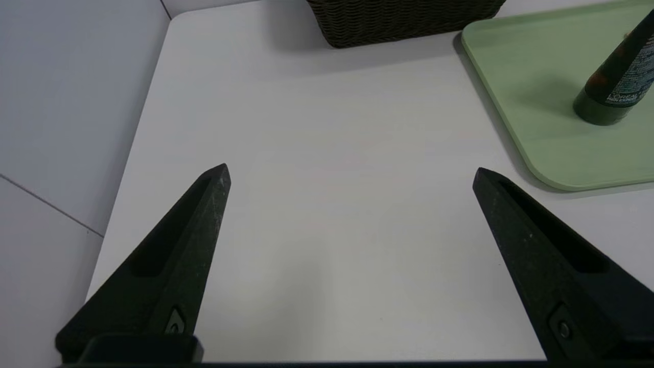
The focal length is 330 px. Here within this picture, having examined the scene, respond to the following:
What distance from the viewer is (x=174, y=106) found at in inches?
16.87

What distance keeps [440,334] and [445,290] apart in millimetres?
34

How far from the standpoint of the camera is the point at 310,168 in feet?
1.146

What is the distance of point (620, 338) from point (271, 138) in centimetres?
34.8

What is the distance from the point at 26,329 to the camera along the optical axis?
255 millimetres

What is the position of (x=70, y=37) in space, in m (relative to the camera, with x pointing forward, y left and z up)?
(0.336, 0.264, 0.153)

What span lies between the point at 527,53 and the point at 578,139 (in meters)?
0.141

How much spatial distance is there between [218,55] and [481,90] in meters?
0.361

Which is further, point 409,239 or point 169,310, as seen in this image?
point 409,239

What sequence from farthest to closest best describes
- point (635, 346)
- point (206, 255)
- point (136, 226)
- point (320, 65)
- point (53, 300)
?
point (320, 65) → point (136, 226) → point (53, 300) → point (206, 255) → point (635, 346)

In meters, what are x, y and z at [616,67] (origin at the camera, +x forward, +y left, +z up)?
(0.296, -0.264, 0.108)

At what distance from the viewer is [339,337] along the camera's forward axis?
256 mm

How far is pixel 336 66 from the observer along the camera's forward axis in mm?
436

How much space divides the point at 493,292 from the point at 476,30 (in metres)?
0.347

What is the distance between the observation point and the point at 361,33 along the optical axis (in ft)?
1.423

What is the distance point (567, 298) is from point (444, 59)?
40.5cm

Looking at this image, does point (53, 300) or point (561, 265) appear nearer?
point (561, 265)

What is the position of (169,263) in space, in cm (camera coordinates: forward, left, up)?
(7.7, 3.7, -1.8)

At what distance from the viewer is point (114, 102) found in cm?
39.3

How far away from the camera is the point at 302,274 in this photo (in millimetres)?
287

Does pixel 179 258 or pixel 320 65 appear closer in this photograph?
pixel 179 258

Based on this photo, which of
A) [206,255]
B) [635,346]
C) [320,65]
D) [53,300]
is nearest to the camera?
[635,346]

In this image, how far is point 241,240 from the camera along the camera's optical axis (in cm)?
31.2
